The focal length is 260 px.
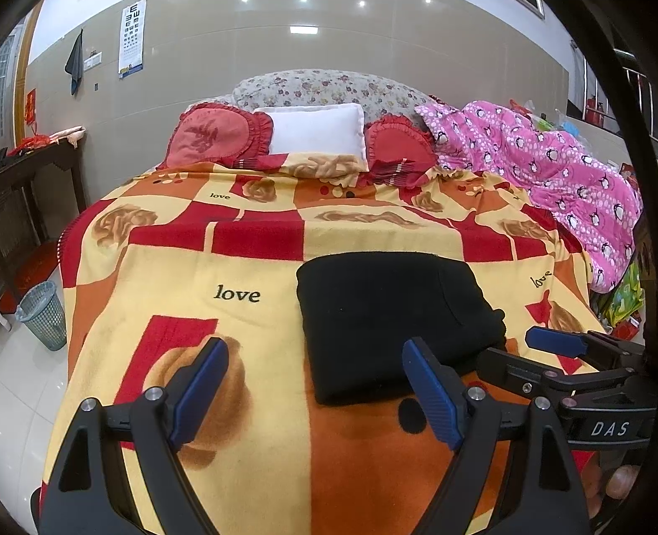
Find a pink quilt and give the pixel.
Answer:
(550, 165)

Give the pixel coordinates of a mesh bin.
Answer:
(42, 315)

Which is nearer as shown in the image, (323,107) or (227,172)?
(227,172)

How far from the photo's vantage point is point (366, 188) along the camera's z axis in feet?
2.615

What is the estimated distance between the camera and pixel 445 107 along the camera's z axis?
0.877 meters

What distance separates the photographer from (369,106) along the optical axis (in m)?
0.848

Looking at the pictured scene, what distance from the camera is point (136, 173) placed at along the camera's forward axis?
1106 millimetres

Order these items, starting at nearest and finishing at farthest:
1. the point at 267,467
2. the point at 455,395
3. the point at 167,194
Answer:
1. the point at 455,395
2. the point at 267,467
3. the point at 167,194

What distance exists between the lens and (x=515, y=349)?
24.3cm

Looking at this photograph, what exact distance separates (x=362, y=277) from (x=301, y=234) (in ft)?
0.400

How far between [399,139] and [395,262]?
29.27 inches

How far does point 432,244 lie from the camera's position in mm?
356

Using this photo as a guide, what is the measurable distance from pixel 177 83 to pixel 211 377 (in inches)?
57.38

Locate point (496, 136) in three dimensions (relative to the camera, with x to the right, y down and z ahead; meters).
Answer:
(0.825, -0.634, 0.936)

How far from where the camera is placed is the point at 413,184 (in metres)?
0.800

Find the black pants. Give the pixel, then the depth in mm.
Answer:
(395, 319), 213 mm

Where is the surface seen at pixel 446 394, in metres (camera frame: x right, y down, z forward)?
(0.040, 0.042, 0.072)

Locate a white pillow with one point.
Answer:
(316, 131)

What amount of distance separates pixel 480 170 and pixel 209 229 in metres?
1.060

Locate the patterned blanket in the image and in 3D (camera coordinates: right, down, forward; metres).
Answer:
(228, 257), at (-0.128, -0.014, 0.310)

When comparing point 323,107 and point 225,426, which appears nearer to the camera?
point 225,426

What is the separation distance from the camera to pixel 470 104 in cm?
104.9
